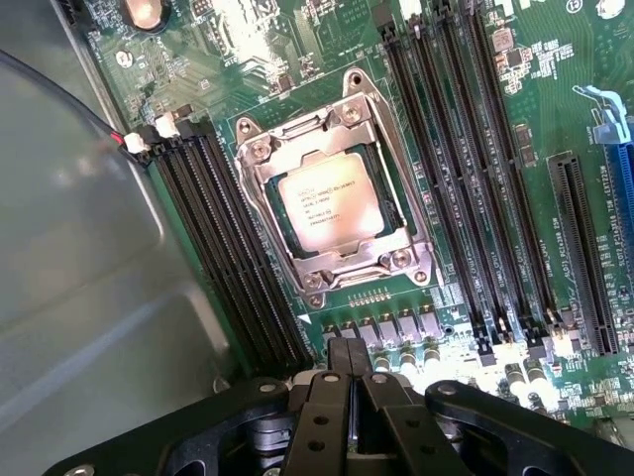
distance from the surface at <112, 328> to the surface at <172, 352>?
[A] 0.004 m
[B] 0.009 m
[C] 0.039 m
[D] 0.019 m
[C]
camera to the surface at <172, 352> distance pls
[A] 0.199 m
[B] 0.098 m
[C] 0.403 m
[A]
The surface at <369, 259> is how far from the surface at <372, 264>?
0.004 m
